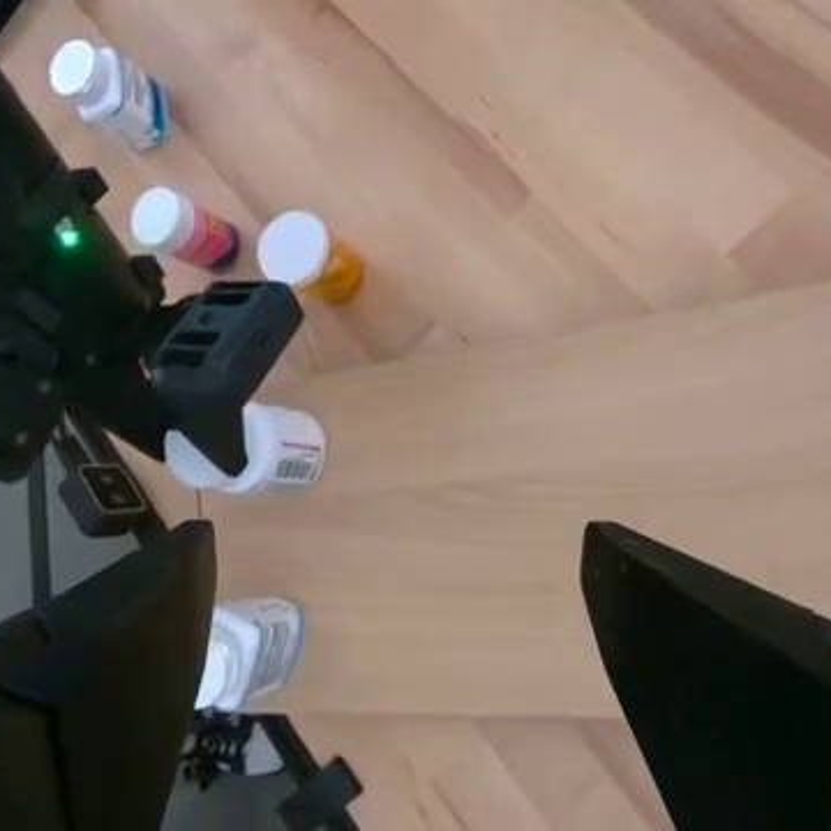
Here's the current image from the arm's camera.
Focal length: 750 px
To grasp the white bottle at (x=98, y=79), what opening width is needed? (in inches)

about 2.0in

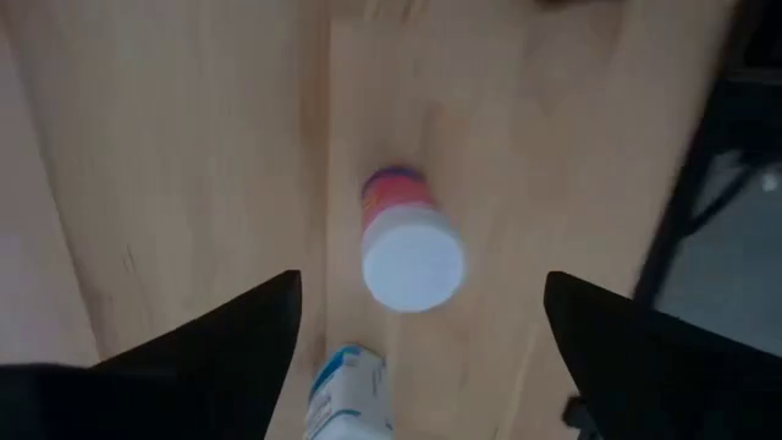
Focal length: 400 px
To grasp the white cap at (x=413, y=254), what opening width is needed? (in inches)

about 1.5in

